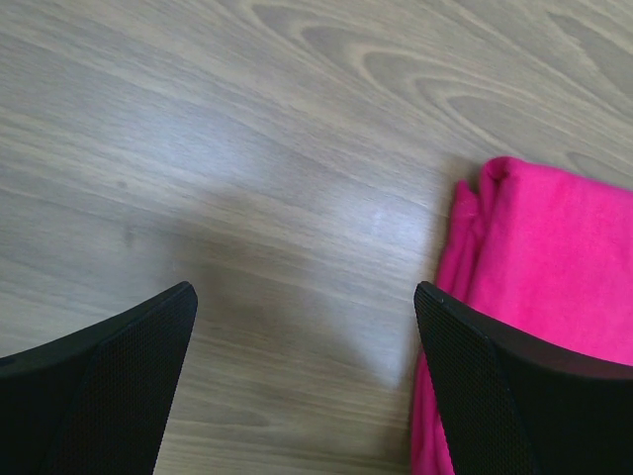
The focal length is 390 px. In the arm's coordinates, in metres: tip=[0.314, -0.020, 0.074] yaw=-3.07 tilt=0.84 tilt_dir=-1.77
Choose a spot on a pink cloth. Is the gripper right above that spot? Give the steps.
Pink cloth: at (537, 256)
Where the gripper would land: (275, 262)
Offset right in the image ≈ 0.153 m
Offset up in the image ≈ -0.001 m
Image right, in the arm's axes = (cos(yaw), sin(yaw)) = (cos(-3.07), sin(-3.07)) = (-0.997, -0.072)
Image up, in the arm's axes = (-sin(yaw), cos(yaw)) = (0.072, -0.997)
Move = offset right × image right + offset up × image up = 0.153 × (-0.997, -0.072) + (-0.001) × (0.072, -0.997) = (-0.153, -0.010) m
Goal = tip + move = (0.314, -0.020) + (-0.153, -0.010) = (0.161, -0.030) m
Length of the move = √((-0.153)² + (-0.010)²) = 0.153 m
Lined up (within 0.02 m)? 0.153 ≥ 0.02, so no
